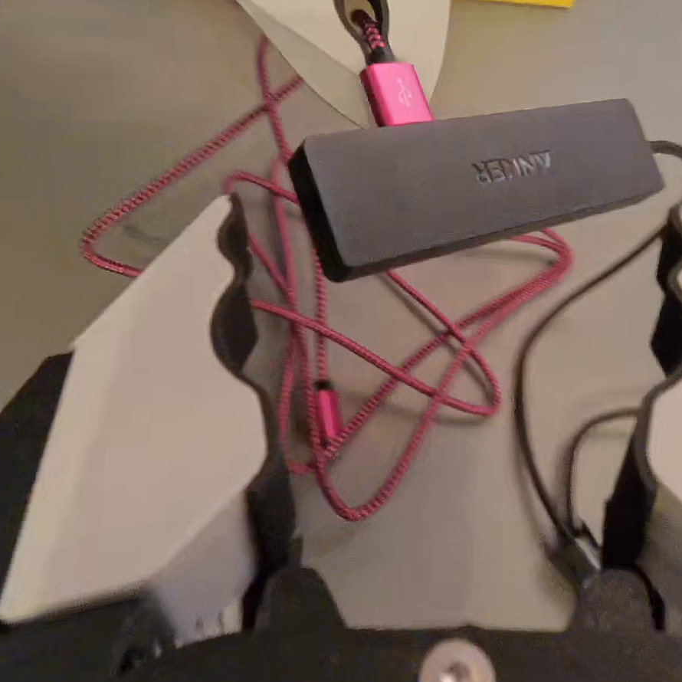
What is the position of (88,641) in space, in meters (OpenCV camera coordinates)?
(-0.021, 0.026, 0.065)

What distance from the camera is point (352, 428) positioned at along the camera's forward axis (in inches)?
9.52

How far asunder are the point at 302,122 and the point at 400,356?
151 millimetres

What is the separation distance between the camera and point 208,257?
11.2 cm

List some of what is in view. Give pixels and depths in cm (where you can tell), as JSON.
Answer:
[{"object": "red cable", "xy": [405, 379]}, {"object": "hub", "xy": [474, 182], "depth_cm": 14.2}]

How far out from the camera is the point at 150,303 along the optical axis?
0.340 ft

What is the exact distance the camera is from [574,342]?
0.276m

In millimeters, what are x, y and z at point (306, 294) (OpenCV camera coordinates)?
(-13, -23, 281)

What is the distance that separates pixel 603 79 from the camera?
1.247 feet

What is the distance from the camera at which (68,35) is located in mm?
352

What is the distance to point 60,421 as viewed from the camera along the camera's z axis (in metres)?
0.086

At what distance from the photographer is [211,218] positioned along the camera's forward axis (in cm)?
12.2
